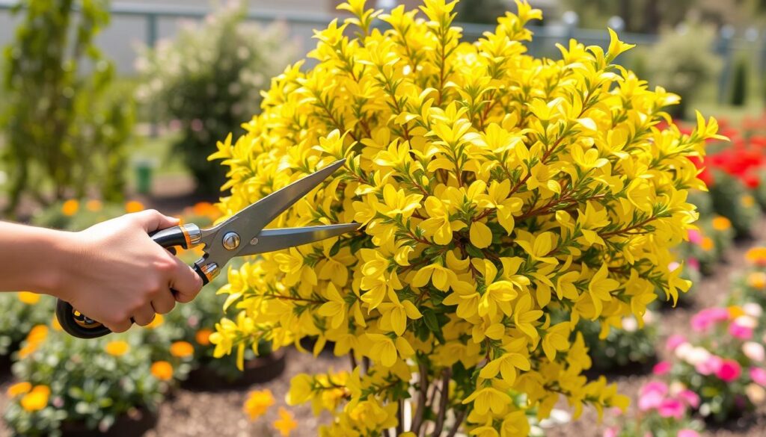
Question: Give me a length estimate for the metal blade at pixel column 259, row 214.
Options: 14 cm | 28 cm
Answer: 14 cm

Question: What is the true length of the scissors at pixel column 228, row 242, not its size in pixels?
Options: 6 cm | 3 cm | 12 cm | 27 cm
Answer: 27 cm

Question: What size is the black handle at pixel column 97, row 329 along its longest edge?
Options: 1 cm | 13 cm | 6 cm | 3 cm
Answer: 13 cm

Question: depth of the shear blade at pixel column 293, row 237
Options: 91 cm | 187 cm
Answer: 91 cm

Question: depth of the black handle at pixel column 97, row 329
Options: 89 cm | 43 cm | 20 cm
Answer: 89 cm

